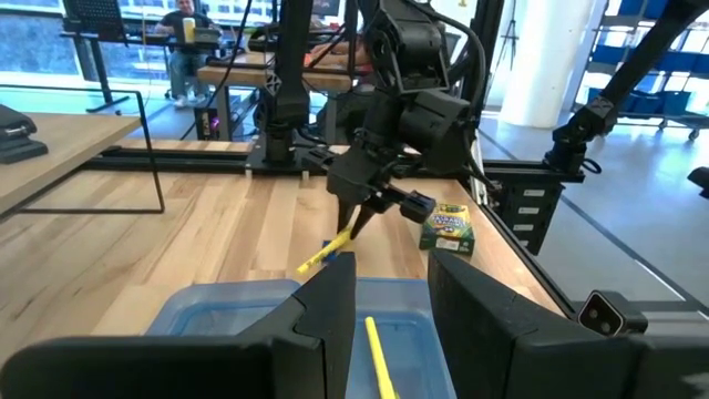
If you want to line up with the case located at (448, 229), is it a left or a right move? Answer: Right
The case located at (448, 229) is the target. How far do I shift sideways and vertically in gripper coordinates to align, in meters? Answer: Right 0.114 meters, down 0.150 meters
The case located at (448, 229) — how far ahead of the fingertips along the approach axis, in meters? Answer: 0.362 meters
